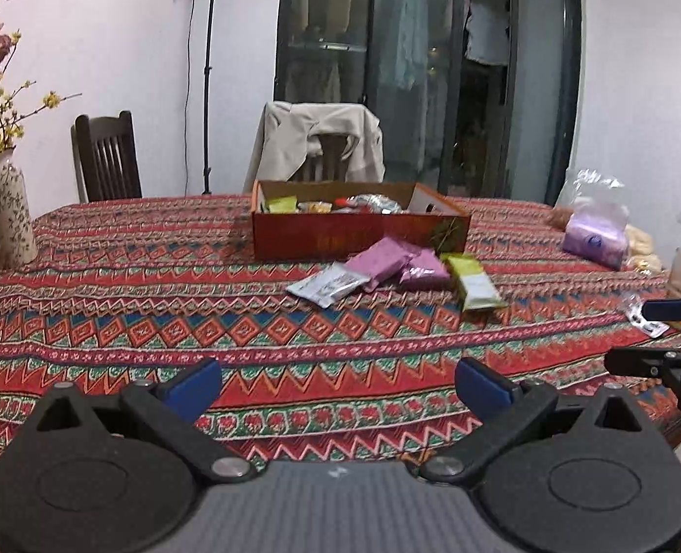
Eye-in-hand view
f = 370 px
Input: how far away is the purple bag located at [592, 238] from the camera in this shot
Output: 58.2 cm
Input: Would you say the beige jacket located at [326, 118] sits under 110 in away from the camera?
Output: Yes
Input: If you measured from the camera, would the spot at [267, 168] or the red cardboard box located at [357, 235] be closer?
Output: The red cardboard box located at [357, 235]
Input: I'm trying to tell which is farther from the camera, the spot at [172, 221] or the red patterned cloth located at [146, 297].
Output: The spot at [172, 221]
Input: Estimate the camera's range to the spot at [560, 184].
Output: 253.8 cm
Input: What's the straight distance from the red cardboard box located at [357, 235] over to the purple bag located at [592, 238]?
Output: 46.8 cm
